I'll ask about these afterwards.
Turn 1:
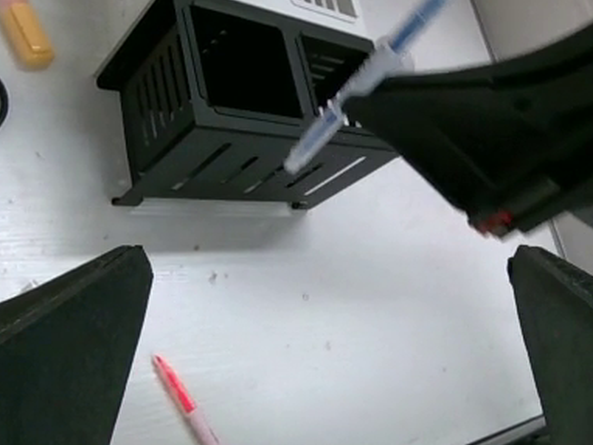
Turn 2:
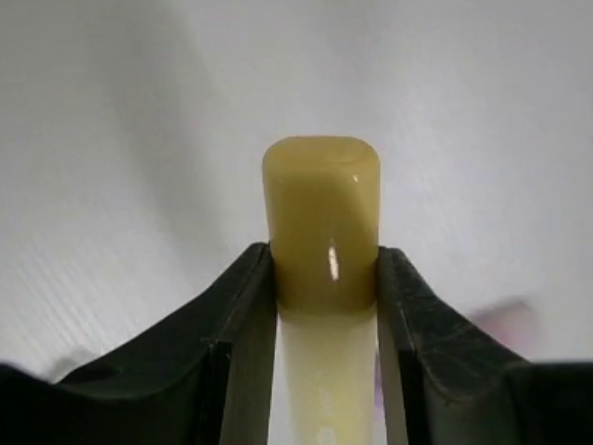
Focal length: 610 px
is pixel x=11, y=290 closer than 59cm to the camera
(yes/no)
Yes
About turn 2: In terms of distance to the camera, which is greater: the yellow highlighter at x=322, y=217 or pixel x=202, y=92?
Pixel x=202, y=92 is farther.
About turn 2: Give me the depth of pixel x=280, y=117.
Roughly 26.6cm.
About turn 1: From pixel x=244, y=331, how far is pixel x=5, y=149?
Around 21.4cm, point to point.
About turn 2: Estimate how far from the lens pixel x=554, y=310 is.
Close to 32.7cm.
